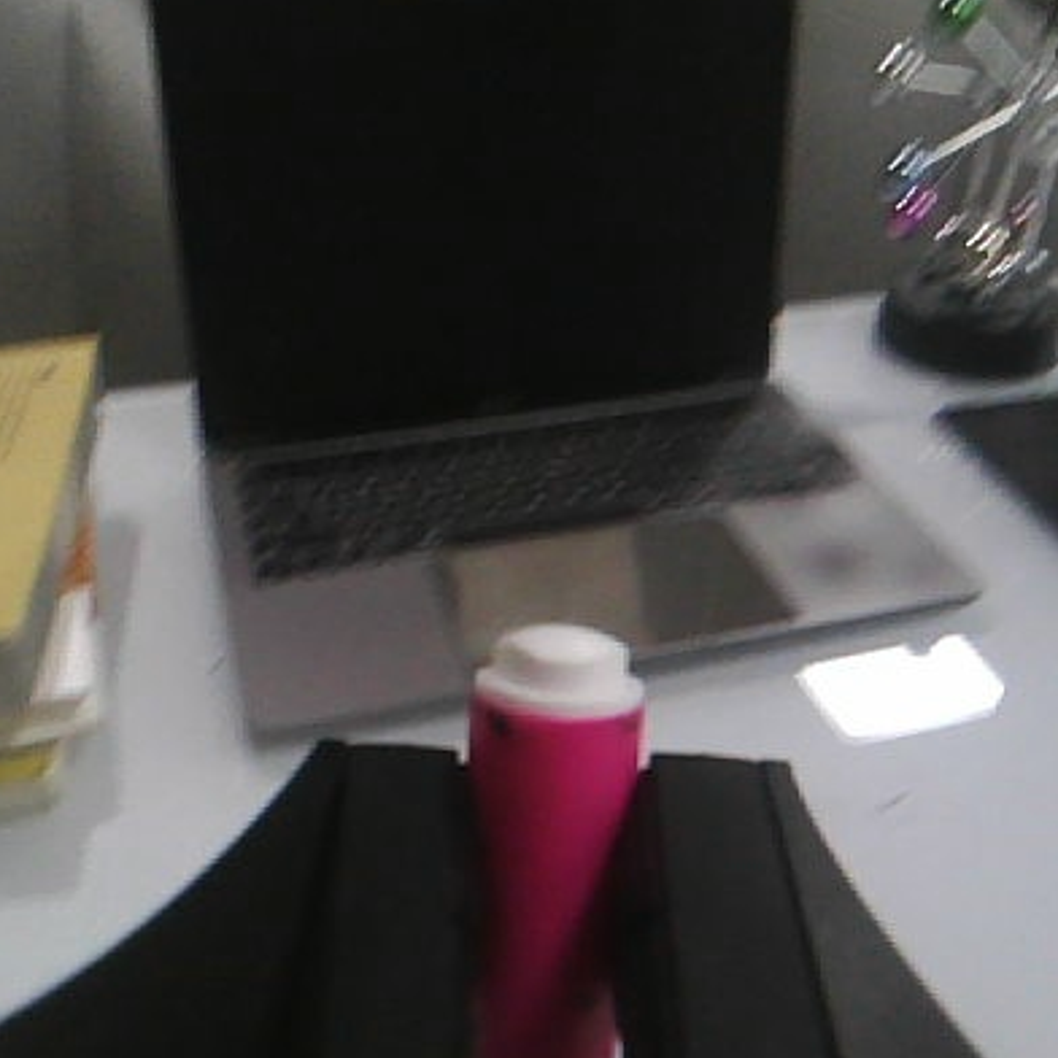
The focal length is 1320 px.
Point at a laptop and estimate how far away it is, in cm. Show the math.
Location: (476, 190)
Endpoints: (196, 354), (776, 238)
Span in pixels = √((776 − 196)² + (354 − 238)²) = 591 px
Physical span ≈ 29.4 cm
Distance = focal length × physical span / span in pixels = 1320 × 29.4 / 591 = 65.7 cm
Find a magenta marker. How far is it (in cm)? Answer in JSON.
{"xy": [554, 743], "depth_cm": 10.6}
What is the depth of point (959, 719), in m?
0.491
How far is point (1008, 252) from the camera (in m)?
0.731
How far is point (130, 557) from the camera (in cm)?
57.3
